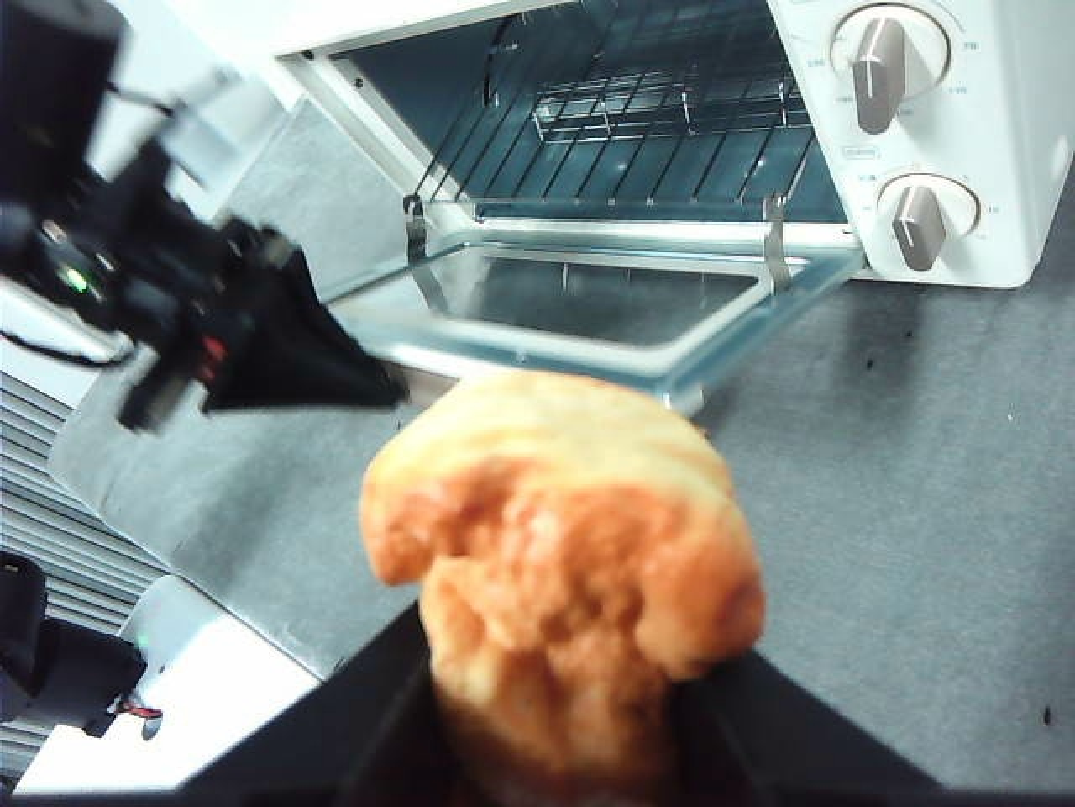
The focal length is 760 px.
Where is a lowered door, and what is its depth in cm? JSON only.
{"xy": [571, 320], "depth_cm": 48.2}
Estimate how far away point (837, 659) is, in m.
0.304
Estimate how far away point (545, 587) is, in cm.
7.8
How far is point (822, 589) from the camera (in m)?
0.321
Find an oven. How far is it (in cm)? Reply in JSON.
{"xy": [958, 170], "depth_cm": 27.0}
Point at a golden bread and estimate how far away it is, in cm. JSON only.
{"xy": [561, 562], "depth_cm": 7.8}
